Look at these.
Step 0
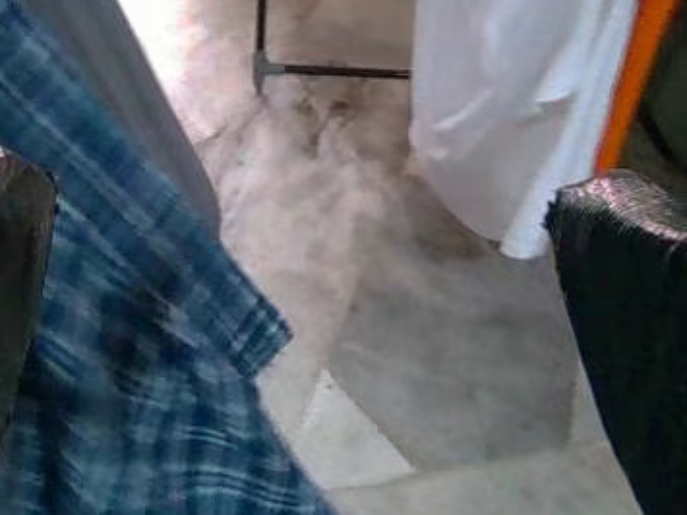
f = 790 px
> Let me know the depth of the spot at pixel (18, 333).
88 mm.
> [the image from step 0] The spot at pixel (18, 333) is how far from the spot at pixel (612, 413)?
67 mm.
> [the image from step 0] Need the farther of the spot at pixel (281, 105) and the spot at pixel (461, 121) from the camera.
The spot at pixel (281, 105).
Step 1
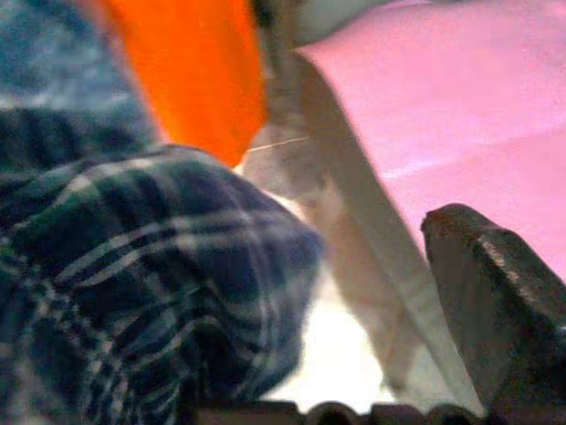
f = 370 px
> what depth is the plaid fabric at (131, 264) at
82 mm.
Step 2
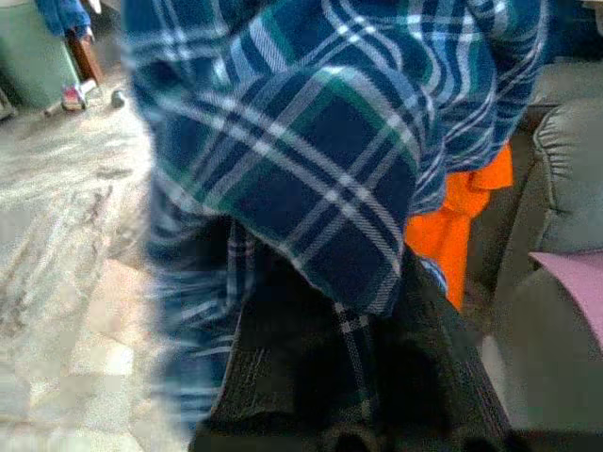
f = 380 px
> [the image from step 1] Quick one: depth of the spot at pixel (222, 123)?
840 mm.
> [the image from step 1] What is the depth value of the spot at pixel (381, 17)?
533 mm.
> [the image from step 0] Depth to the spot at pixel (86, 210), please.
249 mm.
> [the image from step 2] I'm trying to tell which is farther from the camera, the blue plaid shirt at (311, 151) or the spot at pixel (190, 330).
The spot at pixel (190, 330).
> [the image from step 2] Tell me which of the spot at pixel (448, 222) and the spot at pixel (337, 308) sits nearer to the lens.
The spot at pixel (337, 308).
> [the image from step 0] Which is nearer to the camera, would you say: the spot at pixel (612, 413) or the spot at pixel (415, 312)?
The spot at pixel (612, 413).
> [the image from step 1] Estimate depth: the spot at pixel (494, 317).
64 mm.
